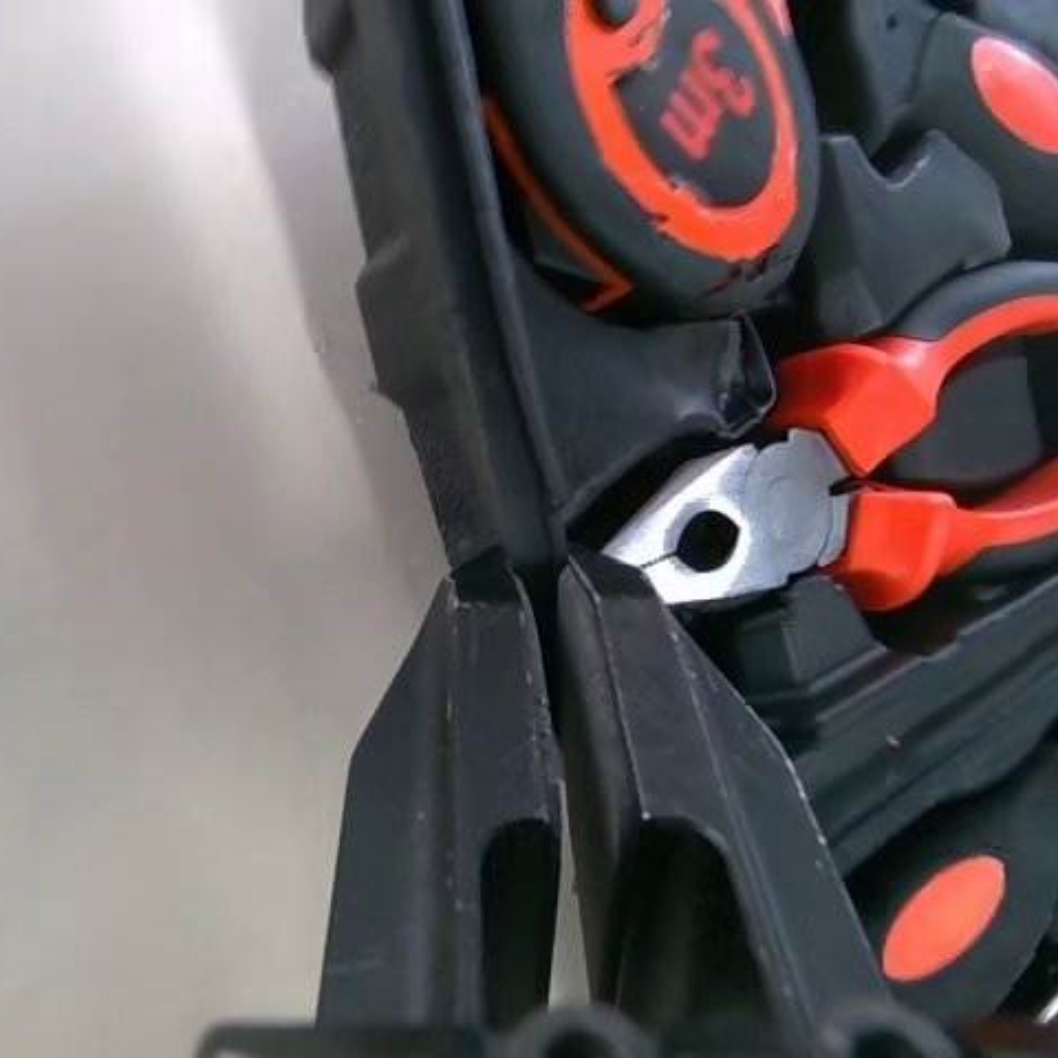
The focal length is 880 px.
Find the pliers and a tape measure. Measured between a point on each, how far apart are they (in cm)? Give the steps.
Pliers: at (750, 516), depth: about 11.4 cm
Tape measure: at (651, 122), depth: about 9.5 cm
Offset across the image: about 4.6 cm
Depth offset = 11.4 - 9.5 = 1.9 cm
Distance = sqrt(offset across the image^2 + depth offset^2) = sqrt(4.6^2 + 1.9^2) = 5.0 cm
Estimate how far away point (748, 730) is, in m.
0.069
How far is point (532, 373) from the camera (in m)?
0.095
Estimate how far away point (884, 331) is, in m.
0.125
